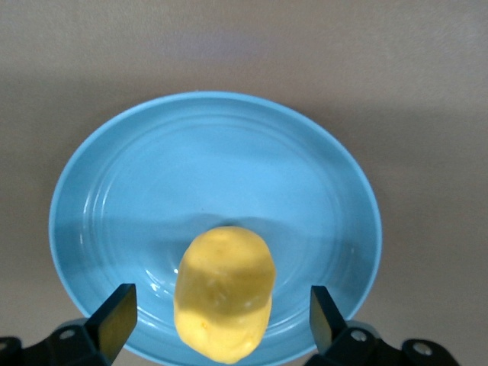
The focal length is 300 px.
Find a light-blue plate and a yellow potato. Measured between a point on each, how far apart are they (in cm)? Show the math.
Light-blue plate: at (185, 164), depth ≈ 17.7 cm
Yellow potato: at (227, 271), depth ≈ 15.9 cm
Offset in the image plane ≈ 6.4 cm
Depth offset = 17.7 − 15.9 = 1.8 cm
Total distance = √(offset in the image plane² + depth offset²) = √(6.4² + 1.8²) = 6.6 cm
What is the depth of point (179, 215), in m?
0.19
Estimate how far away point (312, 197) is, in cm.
18.3
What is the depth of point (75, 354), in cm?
9.5
